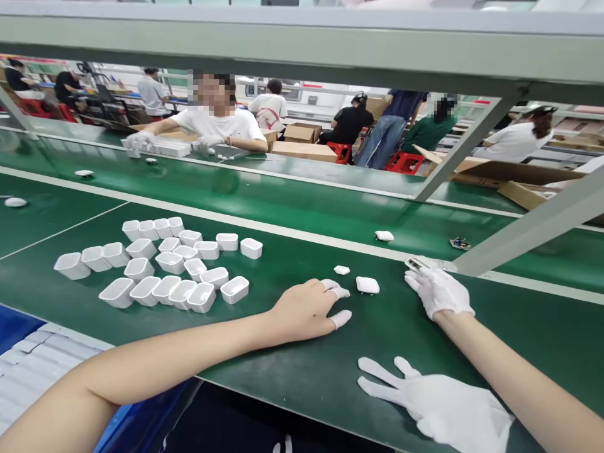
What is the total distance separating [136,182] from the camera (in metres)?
0.673

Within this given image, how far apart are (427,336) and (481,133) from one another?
735 millimetres

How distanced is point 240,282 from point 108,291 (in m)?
0.189

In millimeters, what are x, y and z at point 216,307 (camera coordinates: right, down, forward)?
(-144, 180, 315)

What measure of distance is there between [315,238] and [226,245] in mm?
198

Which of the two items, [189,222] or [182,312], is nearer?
[182,312]

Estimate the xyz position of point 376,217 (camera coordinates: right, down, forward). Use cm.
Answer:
(23.5, -3.6, 69.3)

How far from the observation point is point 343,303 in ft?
1.175

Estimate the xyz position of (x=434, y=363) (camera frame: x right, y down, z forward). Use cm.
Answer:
(18.4, 25.8, 30.8)

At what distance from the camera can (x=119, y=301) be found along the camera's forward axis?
10.55 inches

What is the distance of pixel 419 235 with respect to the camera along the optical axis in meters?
0.627

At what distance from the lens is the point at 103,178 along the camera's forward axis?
623 mm

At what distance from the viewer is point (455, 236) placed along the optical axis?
2.099 feet

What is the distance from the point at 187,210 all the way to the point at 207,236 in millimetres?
109

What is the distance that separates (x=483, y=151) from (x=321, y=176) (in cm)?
309.3

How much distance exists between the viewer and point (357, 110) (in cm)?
250.4

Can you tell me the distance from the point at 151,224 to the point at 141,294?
0.211m

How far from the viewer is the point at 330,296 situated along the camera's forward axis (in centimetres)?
28.8

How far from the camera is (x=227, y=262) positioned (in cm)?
39.9
